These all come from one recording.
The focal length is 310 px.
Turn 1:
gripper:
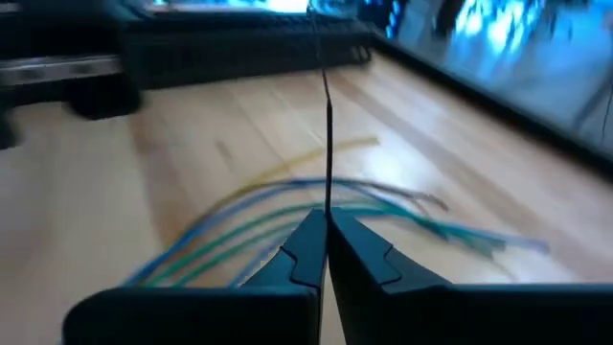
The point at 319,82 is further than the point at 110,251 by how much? ~18.8 centimeters.
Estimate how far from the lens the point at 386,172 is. ~23.1 centimeters.
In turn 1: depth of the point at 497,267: ~17.5 centimeters.
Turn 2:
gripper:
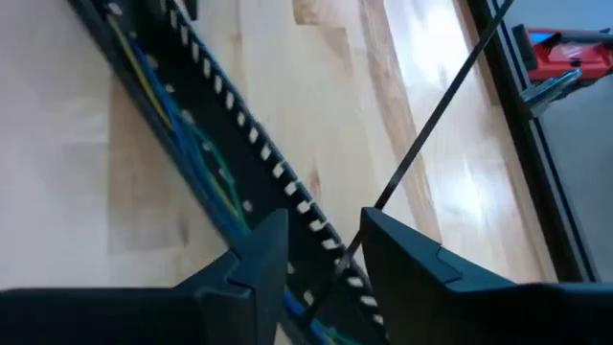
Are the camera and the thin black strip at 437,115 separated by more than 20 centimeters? Yes.
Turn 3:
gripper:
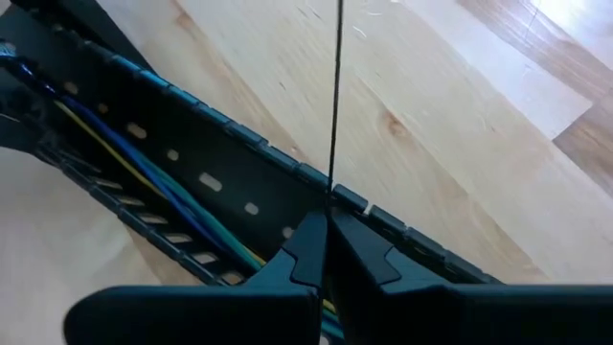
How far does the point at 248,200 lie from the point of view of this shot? ~14.1 centimeters.
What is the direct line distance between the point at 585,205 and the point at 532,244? ~3.0 centimeters.
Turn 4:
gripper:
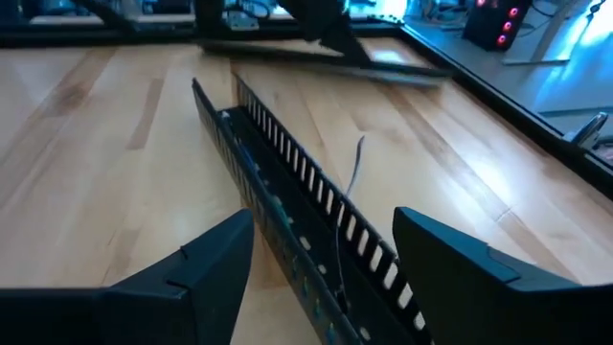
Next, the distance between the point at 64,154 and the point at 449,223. ~36.6 centimeters.
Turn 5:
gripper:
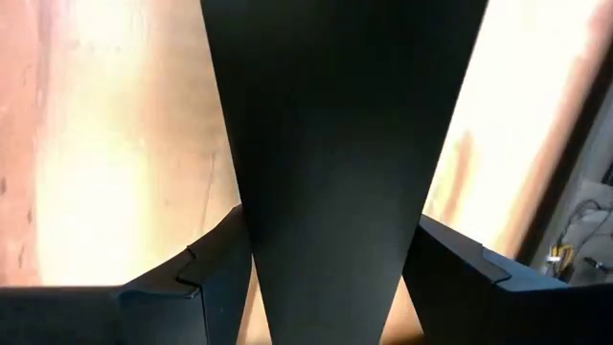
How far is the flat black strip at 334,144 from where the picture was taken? ~6.5 centimeters.
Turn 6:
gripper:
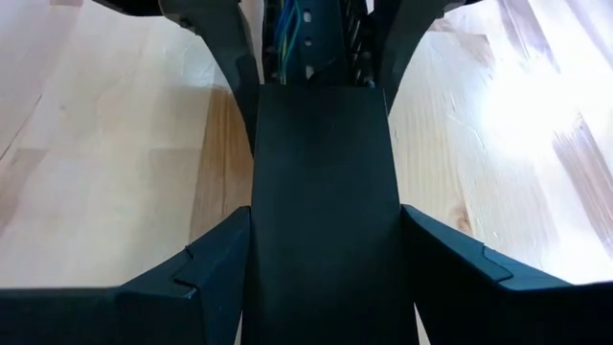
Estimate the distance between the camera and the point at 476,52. ~20.9 centimeters.
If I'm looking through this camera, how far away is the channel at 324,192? ~9.7 centimeters.
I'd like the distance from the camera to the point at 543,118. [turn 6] ~18.9 centimeters.
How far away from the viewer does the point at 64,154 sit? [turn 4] ~30.5 centimeters.
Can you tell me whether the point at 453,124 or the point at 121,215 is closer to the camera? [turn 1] The point at 121,215.
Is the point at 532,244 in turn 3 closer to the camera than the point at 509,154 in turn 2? Yes.
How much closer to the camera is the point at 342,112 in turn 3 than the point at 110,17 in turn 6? 4.3 centimeters.
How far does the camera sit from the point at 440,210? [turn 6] ~15.8 centimeters.
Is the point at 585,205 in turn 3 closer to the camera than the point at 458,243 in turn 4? No.
